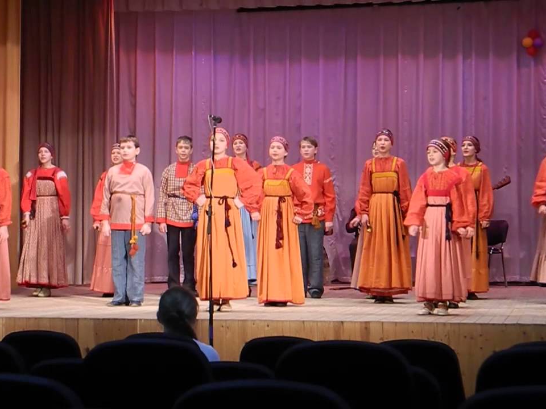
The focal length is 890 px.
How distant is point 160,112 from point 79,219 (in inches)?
74.4

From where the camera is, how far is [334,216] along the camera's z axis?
1194 cm

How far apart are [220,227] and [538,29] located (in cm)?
576

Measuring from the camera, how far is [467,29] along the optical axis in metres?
11.7

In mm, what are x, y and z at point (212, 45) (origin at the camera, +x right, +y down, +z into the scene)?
(-832, -2203, 12290)

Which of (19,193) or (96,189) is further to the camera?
(19,193)

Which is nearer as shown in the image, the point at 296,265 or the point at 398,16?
the point at 296,265

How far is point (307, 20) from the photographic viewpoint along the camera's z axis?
39.7 feet

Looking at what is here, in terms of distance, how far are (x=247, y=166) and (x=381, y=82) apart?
176 inches

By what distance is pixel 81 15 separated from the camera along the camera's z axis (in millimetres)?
11698

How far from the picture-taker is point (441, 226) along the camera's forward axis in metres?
7.15

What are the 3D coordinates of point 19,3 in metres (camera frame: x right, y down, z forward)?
(-3.06, -2.43, 10.69)

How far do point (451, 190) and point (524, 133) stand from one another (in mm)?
4767

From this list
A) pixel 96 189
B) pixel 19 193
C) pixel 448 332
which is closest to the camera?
pixel 448 332

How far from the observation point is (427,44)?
11.8 meters

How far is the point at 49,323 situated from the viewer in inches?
264

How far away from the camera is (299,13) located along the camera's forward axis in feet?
39.7

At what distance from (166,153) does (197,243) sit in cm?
439

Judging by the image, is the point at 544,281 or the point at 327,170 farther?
the point at 327,170

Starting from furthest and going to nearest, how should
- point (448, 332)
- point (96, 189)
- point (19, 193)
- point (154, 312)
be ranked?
point (19, 193) > point (96, 189) > point (154, 312) > point (448, 332)

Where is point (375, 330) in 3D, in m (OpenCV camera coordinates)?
(0.73, 0.89, 6.30)

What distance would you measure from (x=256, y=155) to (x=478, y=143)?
12.0ft

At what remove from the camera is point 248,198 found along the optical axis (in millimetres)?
7940
